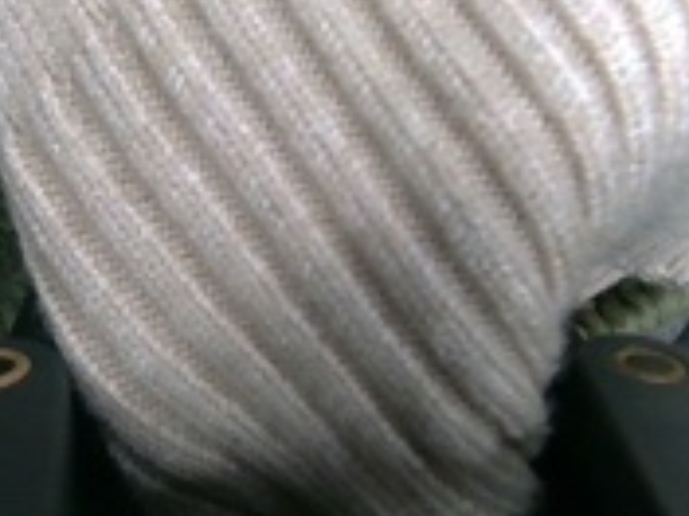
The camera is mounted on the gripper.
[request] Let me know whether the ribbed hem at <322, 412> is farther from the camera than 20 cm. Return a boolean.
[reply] False
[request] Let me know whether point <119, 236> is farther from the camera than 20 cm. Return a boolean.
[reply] False
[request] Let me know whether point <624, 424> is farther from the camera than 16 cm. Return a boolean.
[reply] False
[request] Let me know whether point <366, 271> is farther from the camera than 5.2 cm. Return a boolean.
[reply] True
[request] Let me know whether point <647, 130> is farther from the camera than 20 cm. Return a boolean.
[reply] False
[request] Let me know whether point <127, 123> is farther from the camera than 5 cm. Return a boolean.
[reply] True
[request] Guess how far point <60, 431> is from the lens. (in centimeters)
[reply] 6.9
